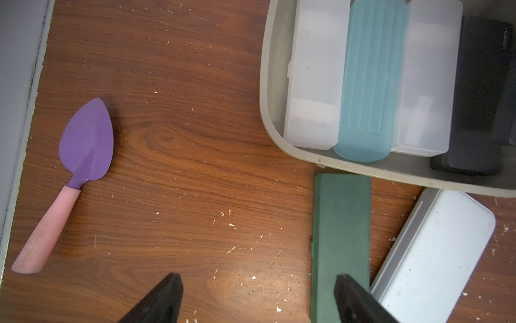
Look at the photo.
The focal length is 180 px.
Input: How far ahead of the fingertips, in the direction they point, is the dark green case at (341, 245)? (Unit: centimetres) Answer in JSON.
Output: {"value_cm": 10.6}
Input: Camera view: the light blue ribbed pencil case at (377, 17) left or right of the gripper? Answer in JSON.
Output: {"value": "right"}
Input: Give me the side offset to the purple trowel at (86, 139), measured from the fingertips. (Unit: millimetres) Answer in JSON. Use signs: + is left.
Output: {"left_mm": 234}
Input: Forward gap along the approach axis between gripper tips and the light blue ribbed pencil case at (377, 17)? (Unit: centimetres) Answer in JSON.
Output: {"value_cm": 24.4}
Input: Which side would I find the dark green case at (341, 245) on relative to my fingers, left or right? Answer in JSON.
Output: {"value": "right"}
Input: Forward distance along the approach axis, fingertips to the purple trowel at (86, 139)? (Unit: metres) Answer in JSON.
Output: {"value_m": 0.176}
